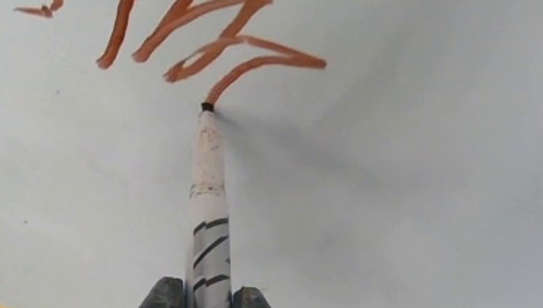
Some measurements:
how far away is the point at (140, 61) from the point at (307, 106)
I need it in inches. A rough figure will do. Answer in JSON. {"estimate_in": 2}
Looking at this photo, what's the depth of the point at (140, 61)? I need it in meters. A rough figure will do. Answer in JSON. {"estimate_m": 0.17}
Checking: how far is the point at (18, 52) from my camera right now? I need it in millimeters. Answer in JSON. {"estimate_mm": 175}
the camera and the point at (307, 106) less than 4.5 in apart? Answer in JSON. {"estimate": false}
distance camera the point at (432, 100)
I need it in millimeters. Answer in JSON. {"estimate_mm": 158}
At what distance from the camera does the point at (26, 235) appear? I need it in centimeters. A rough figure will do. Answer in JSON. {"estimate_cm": 25}
